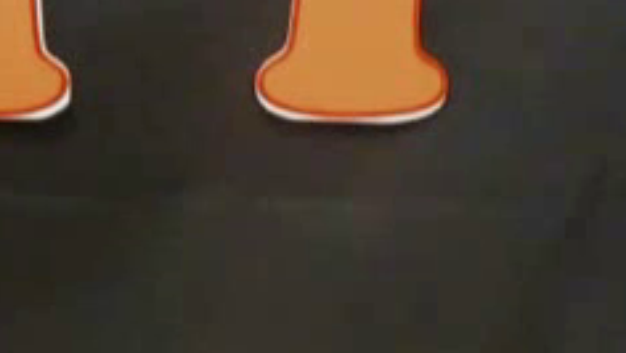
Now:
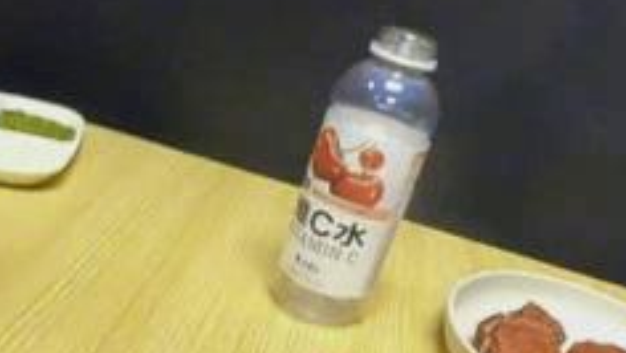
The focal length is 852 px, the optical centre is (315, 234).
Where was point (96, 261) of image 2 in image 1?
out of view
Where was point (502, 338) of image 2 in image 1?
out of view
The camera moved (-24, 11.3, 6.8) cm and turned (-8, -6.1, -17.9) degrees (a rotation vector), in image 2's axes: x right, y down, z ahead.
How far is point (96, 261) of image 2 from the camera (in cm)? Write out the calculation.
Match in image 1: out of view, so can't triangulate
Depth by eye ≈ 51.7 cm
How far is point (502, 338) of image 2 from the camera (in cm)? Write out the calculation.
Match in image 1: out of view, so can't triangulate
Depth by eye ≈ 51.6 cm
